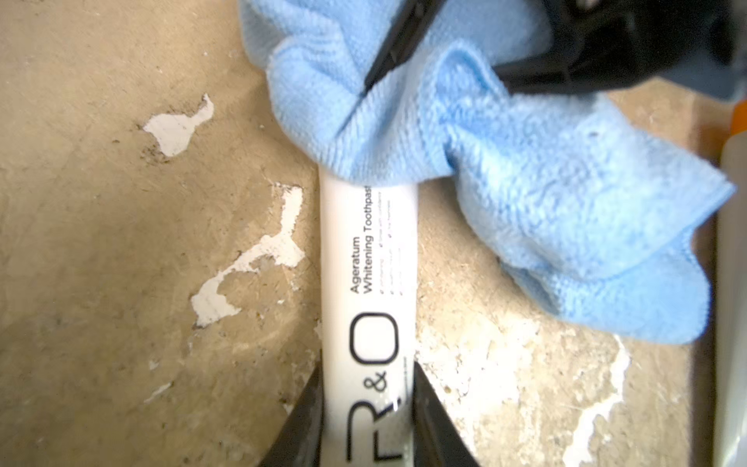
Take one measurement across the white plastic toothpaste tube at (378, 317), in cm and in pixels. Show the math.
Actual size ≈ 3.0 cm
Edge pixels: (322, 317), (414, 317)
Apparent size = 414 − 322 = 92 px
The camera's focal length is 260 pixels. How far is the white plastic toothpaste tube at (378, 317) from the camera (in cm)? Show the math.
Depth = focal length × actual size ÷ apparent size = 260 × 3.0 ÷ 92 = 8.5 cm
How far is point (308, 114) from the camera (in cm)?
8.5
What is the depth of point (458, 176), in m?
0.082
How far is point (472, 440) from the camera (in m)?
0.099
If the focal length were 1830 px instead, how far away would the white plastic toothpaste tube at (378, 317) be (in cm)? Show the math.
Depth = focal length × actual size ÷ apparent size = 1830 × 3.0 ÷ 92 = 59.7 cm
